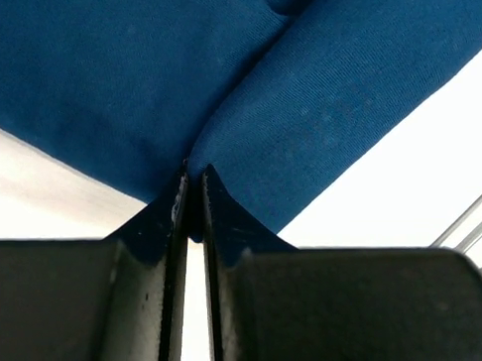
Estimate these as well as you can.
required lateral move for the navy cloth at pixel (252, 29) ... Right
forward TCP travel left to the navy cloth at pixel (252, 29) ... 3 cm
